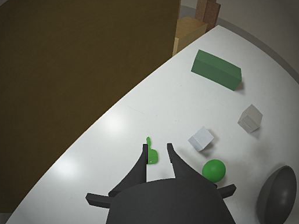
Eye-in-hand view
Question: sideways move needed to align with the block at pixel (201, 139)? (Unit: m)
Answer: Right 0.070 m

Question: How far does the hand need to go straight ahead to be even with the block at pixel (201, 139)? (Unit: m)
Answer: 0.028 m

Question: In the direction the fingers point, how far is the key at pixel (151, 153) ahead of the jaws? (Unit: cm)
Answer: 3.7 cm

